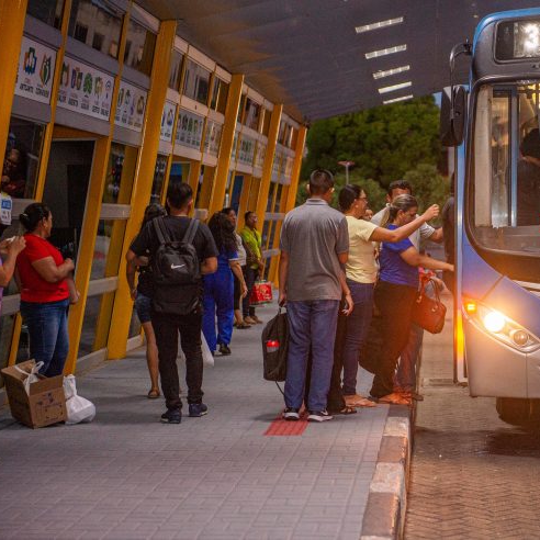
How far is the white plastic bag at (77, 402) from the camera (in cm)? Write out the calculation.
Opposite edges: (72, 374), (75, 424)
Real size ≈ 38.3 cm
Size in the image = sqrt((75 - 72)^2 + (424 - 374)^2) = 50 px
Focal length ≈ 1220 px
Depth = focal length * real size / size in the image = 1220 * 38.3 / 50 = 934.5 cm
